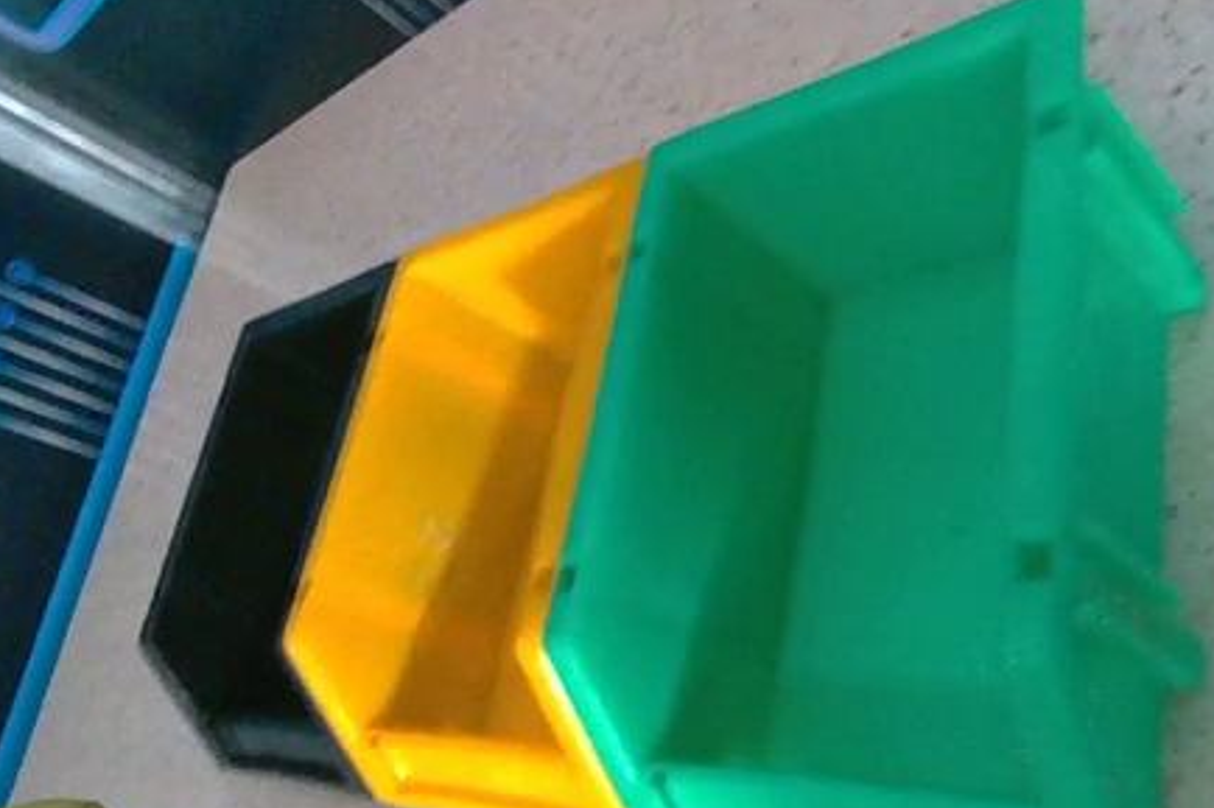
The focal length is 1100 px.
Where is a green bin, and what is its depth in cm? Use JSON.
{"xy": [874, 647], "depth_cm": 27.9}
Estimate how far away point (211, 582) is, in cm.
42.8
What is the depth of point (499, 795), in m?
0.31
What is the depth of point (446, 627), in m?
0.36
